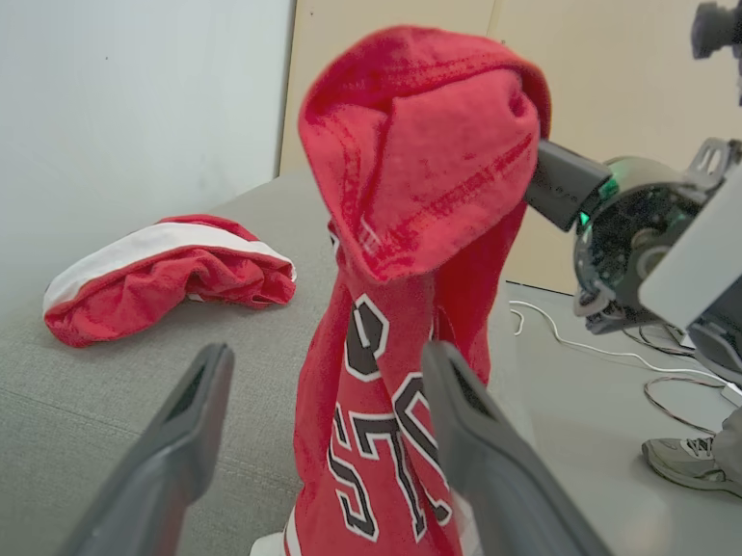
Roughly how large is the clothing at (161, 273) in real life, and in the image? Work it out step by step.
Actual size ~ 21.2 cm
Opposite edges: (43, 299), (274, 250)
Size in pixels = sqrt((274 - 43)**2 + (299 - 250)**2) = 236 px
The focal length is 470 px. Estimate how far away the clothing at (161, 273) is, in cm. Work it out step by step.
Distance from the camera = focal length * actual size / size in pixels = 470 * 21.2 / 236 = 42.2 cm
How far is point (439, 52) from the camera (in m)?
0.139
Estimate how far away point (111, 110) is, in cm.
81.7
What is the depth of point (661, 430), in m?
1.019
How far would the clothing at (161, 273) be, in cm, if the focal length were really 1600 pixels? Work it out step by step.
Distance from the camera = focal length * actual size / size in pixels = 1600 * 21.2 / 236 = 143.7 cm
